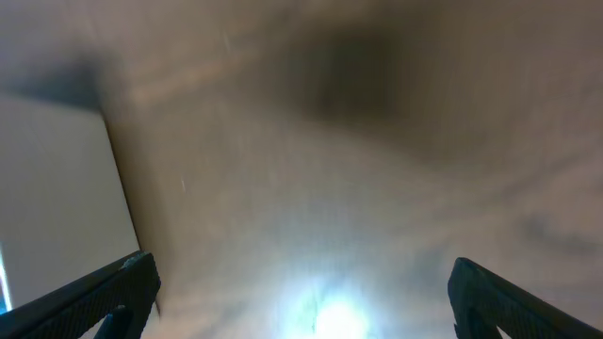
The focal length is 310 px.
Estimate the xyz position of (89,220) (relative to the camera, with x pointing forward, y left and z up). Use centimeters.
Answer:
(22.3, 15.4, -3.9)

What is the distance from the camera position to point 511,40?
0.21 meters

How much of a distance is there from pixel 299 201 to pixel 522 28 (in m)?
0.20

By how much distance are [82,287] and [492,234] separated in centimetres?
22.9

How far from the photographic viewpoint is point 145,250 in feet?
0.86

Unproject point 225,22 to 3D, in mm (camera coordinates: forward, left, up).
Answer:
(254, 61, 122)

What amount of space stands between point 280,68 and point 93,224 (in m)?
0.18

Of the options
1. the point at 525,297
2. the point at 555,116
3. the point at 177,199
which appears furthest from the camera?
the point at 177,199

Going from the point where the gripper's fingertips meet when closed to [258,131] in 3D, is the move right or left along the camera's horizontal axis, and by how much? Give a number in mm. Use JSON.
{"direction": "left", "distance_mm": 32}

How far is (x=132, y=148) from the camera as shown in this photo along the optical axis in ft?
0.88

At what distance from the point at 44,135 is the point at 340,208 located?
21.7 centimetres

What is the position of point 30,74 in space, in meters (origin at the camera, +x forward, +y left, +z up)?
(0.294, 0.260, 0.091)

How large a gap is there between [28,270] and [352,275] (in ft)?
0.67

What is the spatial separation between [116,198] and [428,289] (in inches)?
10.08

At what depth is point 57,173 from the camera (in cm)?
21.1

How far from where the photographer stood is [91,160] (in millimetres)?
245

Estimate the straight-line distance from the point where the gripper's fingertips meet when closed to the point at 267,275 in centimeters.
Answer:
15.5

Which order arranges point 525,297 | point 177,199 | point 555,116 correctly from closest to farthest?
point 525,297, point 555,116, point 177,199

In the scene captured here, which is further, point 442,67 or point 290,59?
point 290,59

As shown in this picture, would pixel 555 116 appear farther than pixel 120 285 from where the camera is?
Yes

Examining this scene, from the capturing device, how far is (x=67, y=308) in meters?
0.06

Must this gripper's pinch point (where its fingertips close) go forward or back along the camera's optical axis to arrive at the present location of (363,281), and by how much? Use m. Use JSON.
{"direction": "forward", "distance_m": 0.130}

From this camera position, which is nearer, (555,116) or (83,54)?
(555,116)

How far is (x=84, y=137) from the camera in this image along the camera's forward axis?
245 mm

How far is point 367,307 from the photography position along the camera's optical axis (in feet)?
0.73

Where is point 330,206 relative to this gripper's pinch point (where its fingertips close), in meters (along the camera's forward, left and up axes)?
(0.136, -0.024, 0.006)

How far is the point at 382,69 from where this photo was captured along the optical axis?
8.90 inches
